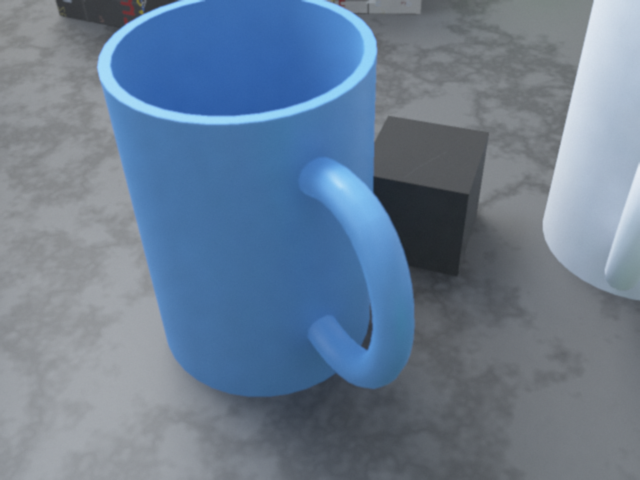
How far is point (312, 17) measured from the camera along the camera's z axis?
20.8 cm

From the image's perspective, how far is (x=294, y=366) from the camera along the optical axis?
0.716 feet

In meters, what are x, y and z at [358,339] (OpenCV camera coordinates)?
(0.012, 0.032, 0.235)

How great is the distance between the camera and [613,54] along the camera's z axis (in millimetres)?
212

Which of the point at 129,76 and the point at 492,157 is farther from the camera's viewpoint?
the point at 492,157

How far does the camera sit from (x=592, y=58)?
223 mm

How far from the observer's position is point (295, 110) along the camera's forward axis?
0.534 feet

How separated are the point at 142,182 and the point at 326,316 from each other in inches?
2.57

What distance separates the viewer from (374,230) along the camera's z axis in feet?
0.520

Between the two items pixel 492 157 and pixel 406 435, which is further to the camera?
pixel 492 157

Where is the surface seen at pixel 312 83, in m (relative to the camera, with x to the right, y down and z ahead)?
(-0.002, -0.048, 0.222)

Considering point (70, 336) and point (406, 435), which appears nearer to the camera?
point (406, 435)

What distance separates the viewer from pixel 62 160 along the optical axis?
323 mm

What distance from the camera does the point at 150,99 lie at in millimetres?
211

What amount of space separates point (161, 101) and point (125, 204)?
0.304 feet

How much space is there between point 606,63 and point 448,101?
0.138 meters

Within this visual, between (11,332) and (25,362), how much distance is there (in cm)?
1.6
